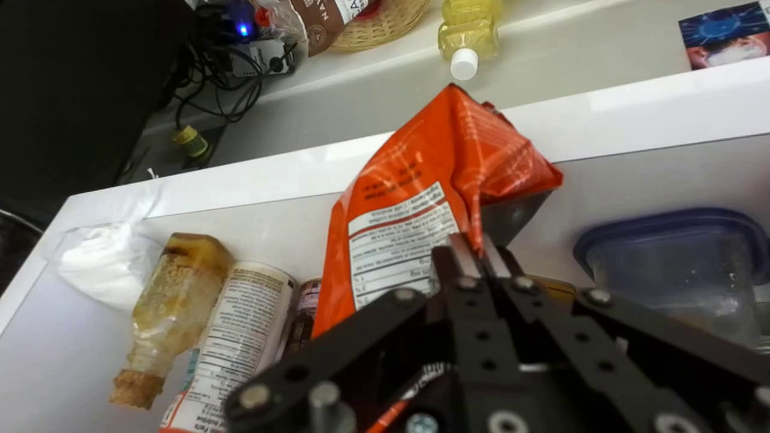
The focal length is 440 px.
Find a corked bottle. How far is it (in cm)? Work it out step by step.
Pixel: (175, 300)
Opposite edges: (135, 306), (199, 338)
Apparent size = sqrt((199 - 135)^2 + (338 - 306)^2) = 72 px
True size ≈ 4.9 cm
Depth = focal length * true size / apparent size = 440 * 4.9 / 72 = 29.9 cm
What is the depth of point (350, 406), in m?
0.097
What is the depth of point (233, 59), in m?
0.746
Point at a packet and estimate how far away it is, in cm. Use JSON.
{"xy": [373, 198], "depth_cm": 18.4}
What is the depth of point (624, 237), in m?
0.214
